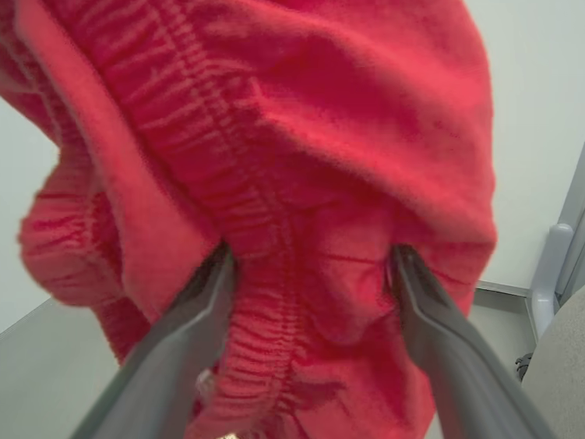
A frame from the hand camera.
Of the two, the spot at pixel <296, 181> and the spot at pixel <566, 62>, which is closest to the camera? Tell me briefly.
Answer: Looks like the spot at pixel <296, 181>.
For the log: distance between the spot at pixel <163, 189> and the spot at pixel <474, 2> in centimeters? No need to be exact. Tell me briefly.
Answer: About 68 cm apart.
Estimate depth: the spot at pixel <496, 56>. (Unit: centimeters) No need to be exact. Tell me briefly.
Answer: 61 cm, roughly.
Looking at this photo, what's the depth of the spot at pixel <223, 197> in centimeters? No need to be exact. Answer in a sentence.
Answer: The spot at pixel <223, 197> sits about 9 cm away.
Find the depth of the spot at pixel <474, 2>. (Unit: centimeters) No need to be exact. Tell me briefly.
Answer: Close to 59 cm.
